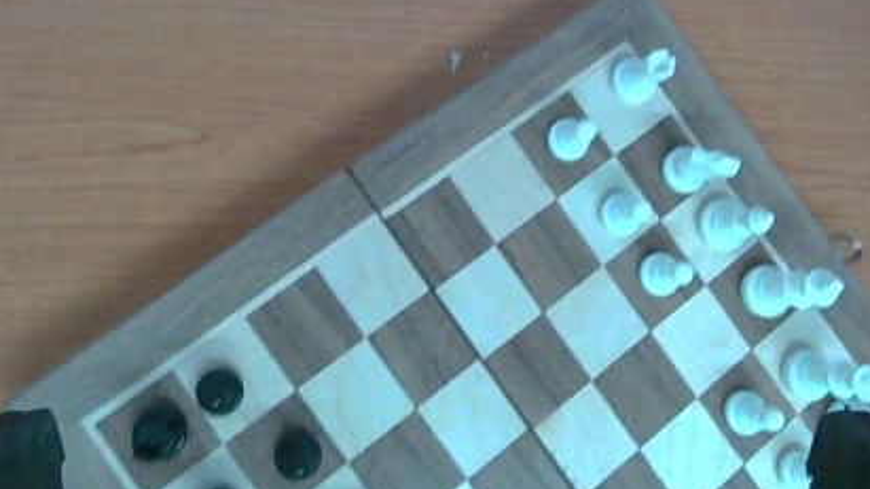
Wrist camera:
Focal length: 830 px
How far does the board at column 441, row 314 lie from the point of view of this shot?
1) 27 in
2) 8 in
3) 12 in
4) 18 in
3) 12 in
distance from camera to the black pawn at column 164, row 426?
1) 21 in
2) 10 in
2) 10 in
